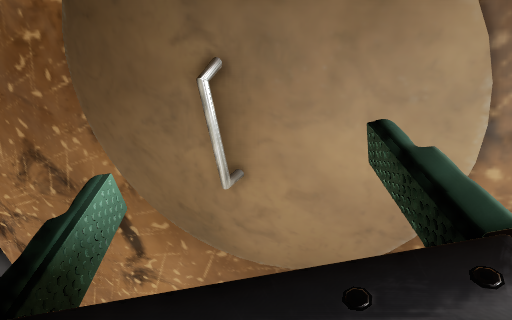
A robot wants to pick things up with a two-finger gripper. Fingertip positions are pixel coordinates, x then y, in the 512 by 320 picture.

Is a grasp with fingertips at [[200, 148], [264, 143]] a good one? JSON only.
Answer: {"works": true}

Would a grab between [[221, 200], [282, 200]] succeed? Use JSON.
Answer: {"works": false, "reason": "misses"}

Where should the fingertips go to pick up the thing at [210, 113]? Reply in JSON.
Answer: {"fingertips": [[205, 125], [248, 121]]}

